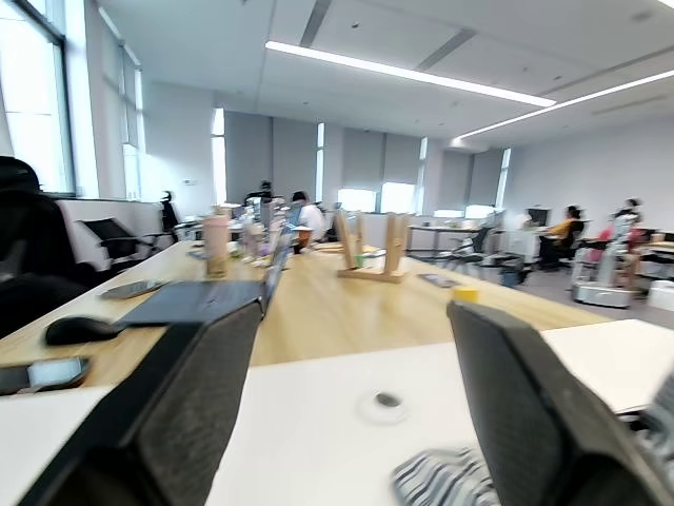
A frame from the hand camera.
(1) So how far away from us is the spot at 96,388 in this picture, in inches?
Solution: about 13.3 in
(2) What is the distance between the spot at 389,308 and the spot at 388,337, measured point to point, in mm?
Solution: about 158 mm
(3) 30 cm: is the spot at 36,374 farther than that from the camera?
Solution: yep
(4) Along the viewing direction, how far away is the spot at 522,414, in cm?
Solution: about 6.1 cm
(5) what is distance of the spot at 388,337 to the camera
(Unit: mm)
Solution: about 507 mm
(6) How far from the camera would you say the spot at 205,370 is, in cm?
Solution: about 6.8 cm
